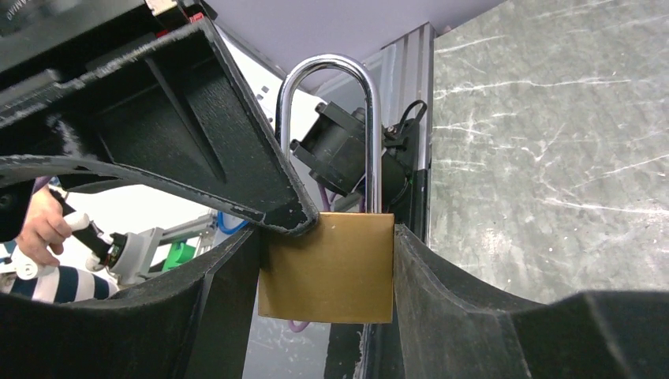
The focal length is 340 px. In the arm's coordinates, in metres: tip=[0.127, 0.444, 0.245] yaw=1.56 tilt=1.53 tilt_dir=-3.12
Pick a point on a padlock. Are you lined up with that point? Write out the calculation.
Padlock: pixel (326, 268)
Where the gripper would land if it went straight down: (327, 231)
Error right in the picture ≈ 0.003 m
Error up in the picture ≈ -0.019 m
Picture right, in the arm's axes = (cos(yaw), sin(yaw)) = (cos(1.56), sin(1.56)) = (0.011, 1.000)
Picture up, in the arm's axes = (-sin(yaw), cos(yaw)) = (-1.000, 0.011)
Move = error right * picture right + error up * picture up = 0.003 * (0.011, 1.000) + (-0.019) * (-1.000, 0.011) = (0.019, 0.003) m
New position = tip + move = (0.127, 0.444) + (0.019, 0.003) = (0.146, 0.447) m
Distance to move = sqrt(0.019^2 + 0.003^2) = 0.019 m
Lined up (within 0.02 m)? 0.019 < 0.02, so yes
